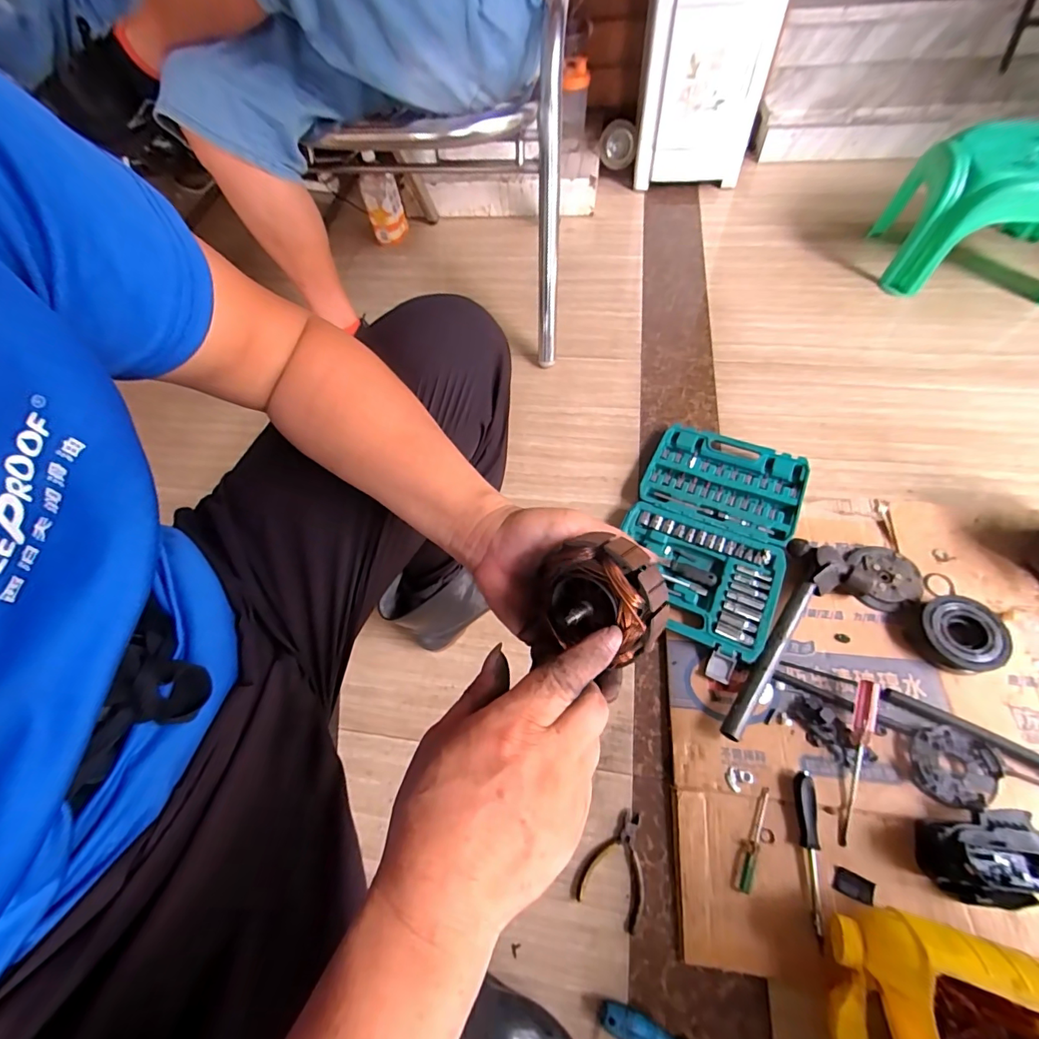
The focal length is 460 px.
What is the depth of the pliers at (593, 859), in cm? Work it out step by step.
Edge pixels: (629, 809), (629, 935)
Physical span across the view ≈ 15.6 cm
Span in pixels = 935 - 809 = 126 px
Depth = focal length · physical span / span in pixels = 460 · 15.6 / 126 = 57.0 cm
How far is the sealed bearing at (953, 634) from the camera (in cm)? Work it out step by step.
Edge pixels: (905, 635), (1011, 635)
Physical span across the view ≈ 14.8 cm
Span in pixels = 1011 - 905 = 106 px
Depth = focal length · physical span / span in pixels = 460 · 14.8 / 106 = 64.2 cm
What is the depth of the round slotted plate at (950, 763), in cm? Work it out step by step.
Edge pixels: (910, 769), (1003, 769)
Physical span across the view ≈ 11.5 cm
Span in pixels = 1003 - 910 = 93 px
Depth = focal length · physical span / span in pixels = 460 · 11.5 / 93 = 56.9 cm
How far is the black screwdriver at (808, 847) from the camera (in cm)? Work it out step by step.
Edge pixels: (801, 770), (822, 948)
Physical span across the view ≈ 20.9 cm
Span in pixels = √((822 - 801)² + (948 - 770)²) = 179 px
Depth = focal length · physical span / span in pixels = 460 · 20.9 / 179 = 53.7 cm
